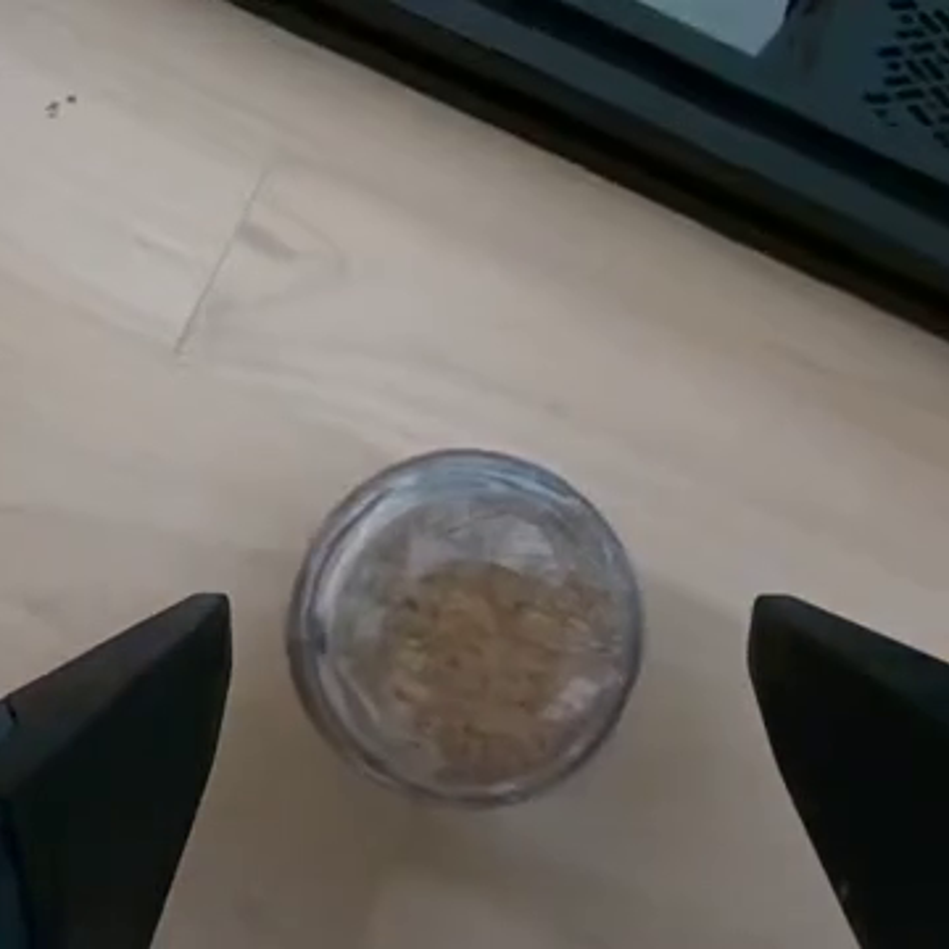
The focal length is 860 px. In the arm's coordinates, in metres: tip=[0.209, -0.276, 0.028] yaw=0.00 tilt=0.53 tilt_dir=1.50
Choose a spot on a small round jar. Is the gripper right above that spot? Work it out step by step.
Small round jar: pixel (467, 594)
Where the gripper would land: (495, 622)
Error right in the image ~ -0.006 m
Error up in the image ~ 0.003 m
Image right, in the arm's axes = (cos(yaw), sin(yaw)) = (cos(0.00), sin(0.00)) = (1.000, 0.000)
Image up, in the arm's axes = (-sin(yaw), cos(yaw)) = (0.000, 1.000)
Move = error right * image right + error up * image up = -0.006 * (1.000, 0.000) + 0.003 * (0.000, 1.000) = (-0.006, 0.003) m
New position = tip + move = (0.209, -0.276) + (-0.006, 0.003) = (0.203, -0.273) m
Length of the move = sqrt((-0.006)**2 + 0.003**2) = 0.007 m
Lined up (within 0.02 m)? 0.007 < 0.02, so yes
